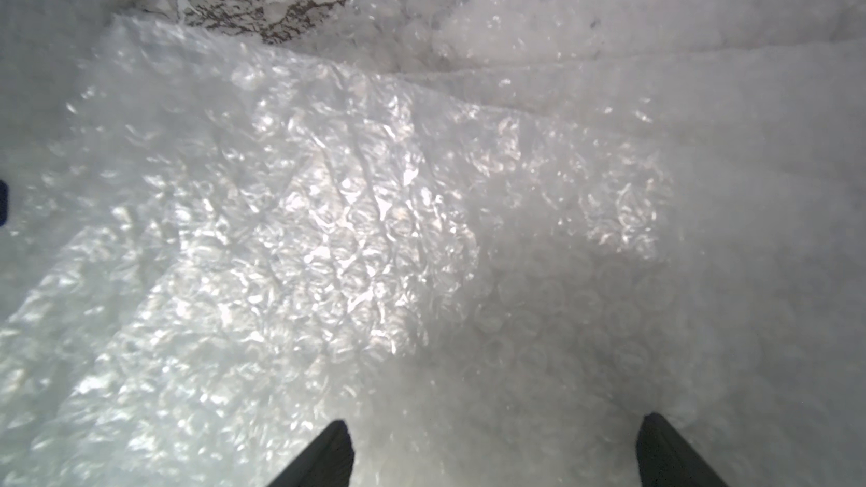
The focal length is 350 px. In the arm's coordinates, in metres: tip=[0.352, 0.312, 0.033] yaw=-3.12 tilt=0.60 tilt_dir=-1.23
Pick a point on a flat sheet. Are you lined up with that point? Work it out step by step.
Flat sheet: pixel (377, 242)
Where the gripper would land if lowered vertically: (498, 419)
Gap right in the image ≈ -0.040 m
Gap up in the image ≈ 0.054 m
Image right, in the arm's axes = (cos(yaw), sin(yaw)) = (cos(-3.12), sin(-3.12)) = (-1.000, -0.022)
Image up, in the arm's axes = (-sin(yaw), cos(yaw)) = (0.022, -1.000)
Move = gap right × image right + gap up × image up = -0.040 × (-1.000, -0.022) + 0.054 × (0.022, -1.000) = (0.041, -0.053) m
Target = tip + move = (0.352, 0.312) + (0.041, -0.053) = (0.393, 0.259) m
Distance to move = √(0.041² + (-0.053)²) = 0.067 m
Lined up (within 0.02 m)? 0.067 ≥ 0.02, so no
